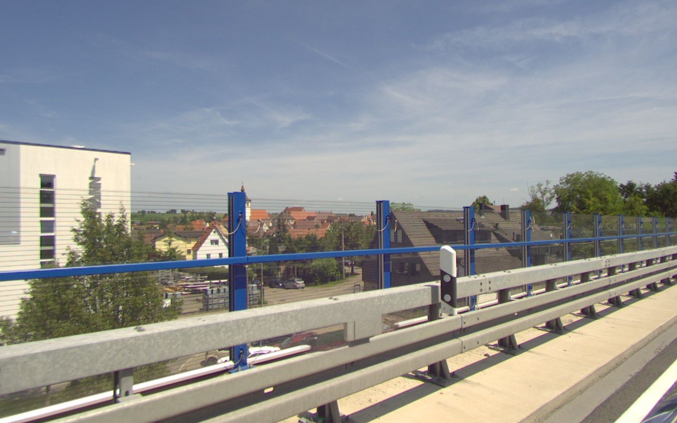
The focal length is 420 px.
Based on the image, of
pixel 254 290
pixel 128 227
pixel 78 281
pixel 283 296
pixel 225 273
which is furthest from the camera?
pixel 225 273

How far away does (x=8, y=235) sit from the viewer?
105 feet

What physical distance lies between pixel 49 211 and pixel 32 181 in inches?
160

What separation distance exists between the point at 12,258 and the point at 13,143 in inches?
351

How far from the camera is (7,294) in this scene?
31959 mm

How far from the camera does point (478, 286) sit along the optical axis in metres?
36.6

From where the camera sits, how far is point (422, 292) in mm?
37995

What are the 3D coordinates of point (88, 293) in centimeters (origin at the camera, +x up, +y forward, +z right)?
(-286, 1477, -907)

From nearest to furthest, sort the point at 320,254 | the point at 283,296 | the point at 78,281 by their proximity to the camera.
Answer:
the point at 320,254
the point at 78,281
the point at 283,296

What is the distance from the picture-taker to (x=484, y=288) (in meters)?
36.2

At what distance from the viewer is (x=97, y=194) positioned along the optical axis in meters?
36.6

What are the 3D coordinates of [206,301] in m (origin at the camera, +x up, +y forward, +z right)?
(-10.10, 47.97, -15.27)

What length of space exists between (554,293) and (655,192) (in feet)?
240

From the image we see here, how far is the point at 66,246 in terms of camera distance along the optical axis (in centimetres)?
1425

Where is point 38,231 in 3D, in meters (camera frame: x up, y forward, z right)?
(-1.62, 33.58, -24.85)

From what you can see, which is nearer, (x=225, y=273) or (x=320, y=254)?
(x=320, y=254)

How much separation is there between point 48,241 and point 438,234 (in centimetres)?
3568

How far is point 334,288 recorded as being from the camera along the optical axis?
2495 inches

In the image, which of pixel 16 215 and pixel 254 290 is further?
pixel 254 290

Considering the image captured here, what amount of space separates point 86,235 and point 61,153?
2571 centimetres

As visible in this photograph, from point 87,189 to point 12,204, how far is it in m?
5.58

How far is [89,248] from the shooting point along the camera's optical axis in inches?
572

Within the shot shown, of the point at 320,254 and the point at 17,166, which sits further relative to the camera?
the point at 17,166
